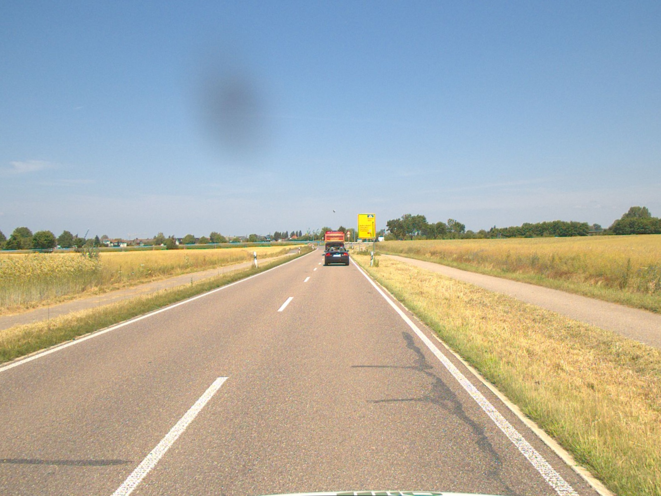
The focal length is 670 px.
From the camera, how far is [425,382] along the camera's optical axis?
7.52 metres

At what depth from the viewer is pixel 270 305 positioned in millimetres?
16911

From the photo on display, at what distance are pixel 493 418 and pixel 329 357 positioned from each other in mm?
3302

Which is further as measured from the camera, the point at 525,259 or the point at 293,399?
the point at 525,259

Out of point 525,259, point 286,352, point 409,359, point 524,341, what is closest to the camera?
point 409,359

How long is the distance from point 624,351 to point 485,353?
295cm

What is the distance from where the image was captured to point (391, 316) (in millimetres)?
14296

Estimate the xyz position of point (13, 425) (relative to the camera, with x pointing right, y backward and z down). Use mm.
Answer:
(-2739, -5881, 1467)

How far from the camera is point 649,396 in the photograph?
709 centimetres

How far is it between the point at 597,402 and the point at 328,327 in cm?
660

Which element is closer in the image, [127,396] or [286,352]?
[127,396]

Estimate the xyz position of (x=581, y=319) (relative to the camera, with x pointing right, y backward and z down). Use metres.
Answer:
(5.32, -13.97, 1.44)

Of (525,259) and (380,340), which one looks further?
(525,259)

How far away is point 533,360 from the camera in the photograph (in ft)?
28.5

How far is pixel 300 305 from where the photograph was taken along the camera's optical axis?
659 inches

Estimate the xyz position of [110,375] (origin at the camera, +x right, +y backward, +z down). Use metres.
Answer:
(-2.62, -8.04, 1.44)

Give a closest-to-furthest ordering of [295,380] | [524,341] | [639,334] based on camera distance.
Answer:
[295,380], [524,341], [639,334]

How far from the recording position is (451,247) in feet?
221

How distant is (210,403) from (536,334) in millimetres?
7314

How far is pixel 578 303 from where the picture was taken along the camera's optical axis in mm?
18370

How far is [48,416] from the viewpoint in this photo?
6.14m

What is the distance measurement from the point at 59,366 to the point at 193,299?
35.2 ft

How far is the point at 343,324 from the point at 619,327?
554cm
